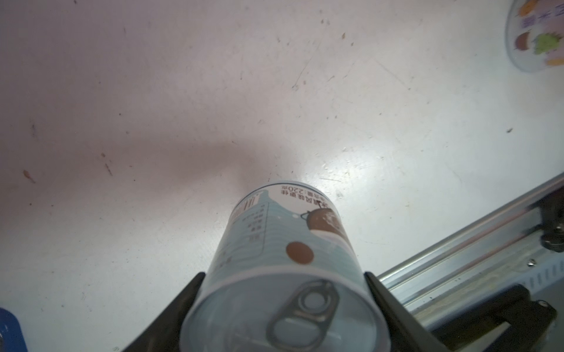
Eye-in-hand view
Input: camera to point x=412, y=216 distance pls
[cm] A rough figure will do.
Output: 21 cm
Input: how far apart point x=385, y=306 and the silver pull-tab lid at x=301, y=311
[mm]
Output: 31 mm
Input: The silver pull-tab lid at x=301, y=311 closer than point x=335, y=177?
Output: yes
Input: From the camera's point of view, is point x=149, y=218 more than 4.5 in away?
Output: yes
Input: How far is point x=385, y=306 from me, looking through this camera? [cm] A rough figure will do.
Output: 7 cm
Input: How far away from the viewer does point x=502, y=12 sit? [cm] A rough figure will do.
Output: 18 cm
